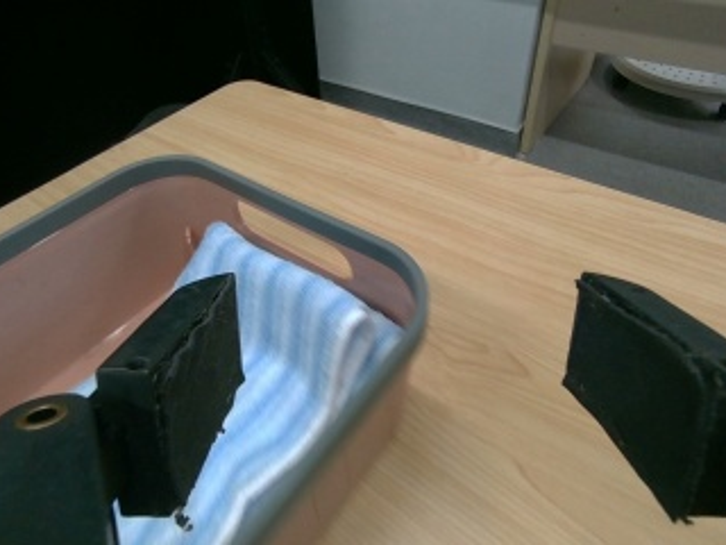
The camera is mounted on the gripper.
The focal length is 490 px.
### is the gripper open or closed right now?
the gripper is open.

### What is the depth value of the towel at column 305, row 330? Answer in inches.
8.4

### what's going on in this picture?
a robot gripper is over a wooden table, with one jaw above a pink basket with a grey rim that holds a blue and white striped cloth.

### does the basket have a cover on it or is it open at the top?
it's open at the top.

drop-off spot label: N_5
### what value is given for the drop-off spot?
the drop-off spot is N_5.

